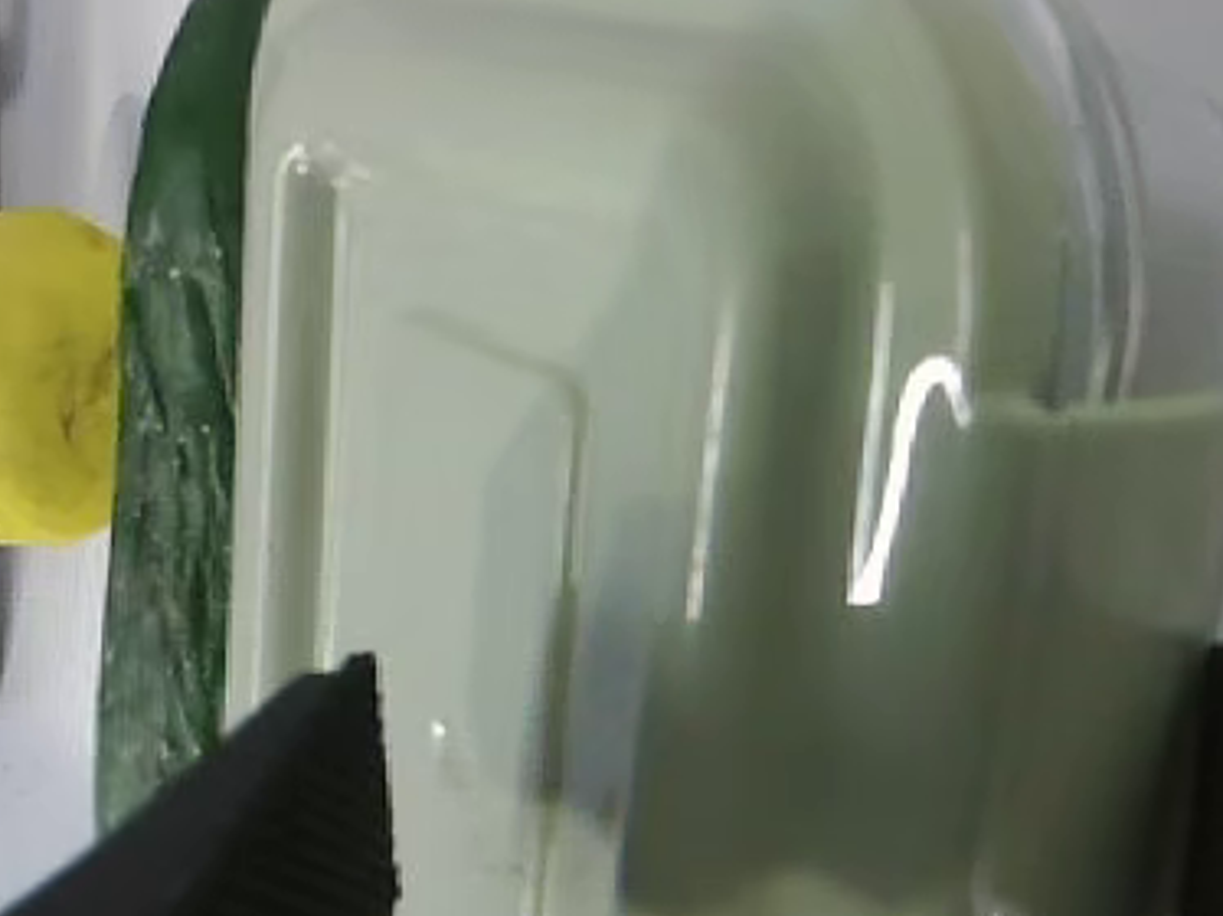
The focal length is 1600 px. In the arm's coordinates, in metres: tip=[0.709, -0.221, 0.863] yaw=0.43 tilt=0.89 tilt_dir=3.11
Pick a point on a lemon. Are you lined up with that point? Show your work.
Lemon: at (11, 354)
Where the gripper would land if lowered straight down: (776, 771)
Offset right in the picture ≈ -0.229 m
Offset up in the picture ≈ 0.028 m
Picture right, in the arm's axes = (cos(yaw), sin(yaw)) = (cos(0.43), sin(0.43)) = (0.909, 0.417)
Picture up, in the arm's axes = (-sin(yaw), cos(yaw)) = (-0.417, 0.909)
Move = offset right × picture right + offset up × picture up = -0.229 × (0.909, 0.417) + 0.028 × (-0.417, 0.909) = (-0.220, -0.070) m
Goal = tip + move = (0.709, -0.221) + (-0.220, -0.070) = (0.489, -0.291) m
Length of the move = √((-0.220)² + (-0.070)²) = 0.231 m
Lined up (within 0.02 m)? 0.231 ≥ 0.02, so no
